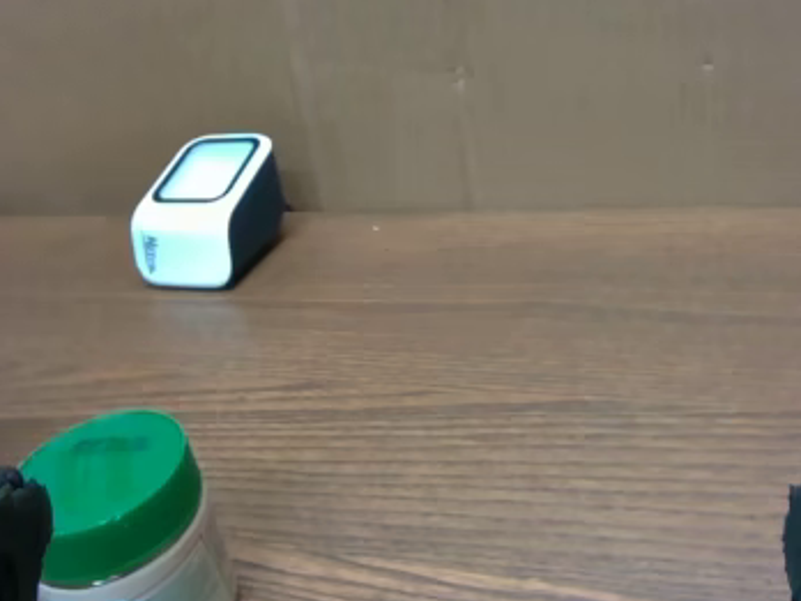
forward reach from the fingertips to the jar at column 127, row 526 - 0.117 m
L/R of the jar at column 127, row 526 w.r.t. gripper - left
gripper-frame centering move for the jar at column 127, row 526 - 0.104 m left, 0.124 m down
